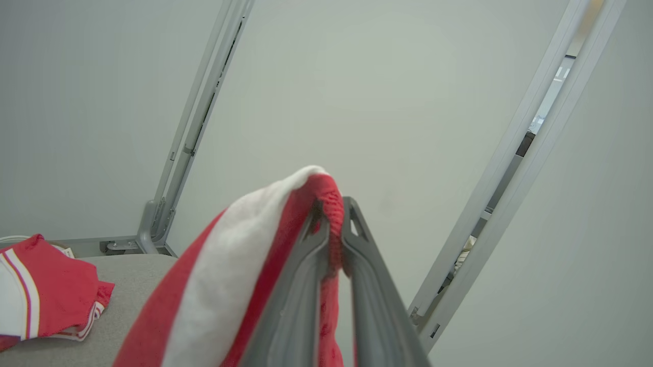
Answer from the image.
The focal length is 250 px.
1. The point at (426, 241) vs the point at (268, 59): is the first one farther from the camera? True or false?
False
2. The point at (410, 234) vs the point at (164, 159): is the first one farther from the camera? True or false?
False
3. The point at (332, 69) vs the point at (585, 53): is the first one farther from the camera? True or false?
True
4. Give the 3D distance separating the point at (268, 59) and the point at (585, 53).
78.0 centimetres
